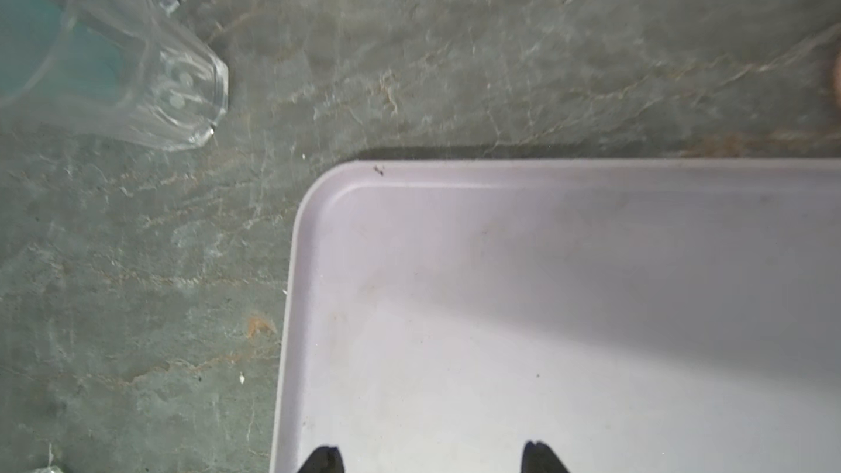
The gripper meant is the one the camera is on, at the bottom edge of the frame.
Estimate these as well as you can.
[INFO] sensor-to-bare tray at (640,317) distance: 0.16 meters
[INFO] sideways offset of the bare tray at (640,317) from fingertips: Right by 0.09 meters
